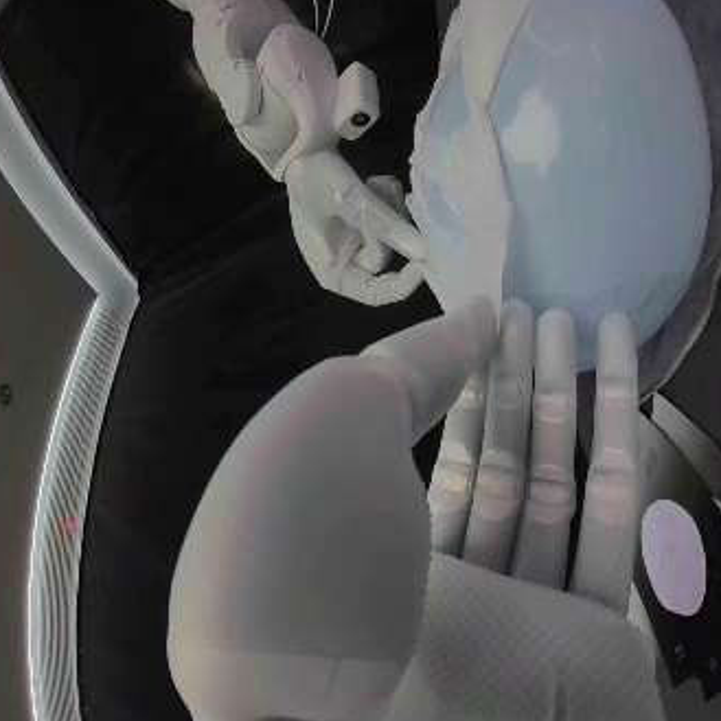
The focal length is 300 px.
**Question:** Give me the direct distance from the spot at pixel (242, 321) to the spot at pixel (141, 456). Measure in mm.
**Answer:** about 624 mm

**Question:** How far away from the viewer does the spot at pixel (198, 281) sit, in mm?
**Answer:** about 1352 mm

**Question:** What distance is there between the spot at pixel (397, 97) and the spot at pixel (141, 393), in mm?
**Answer:** about 1483 mm

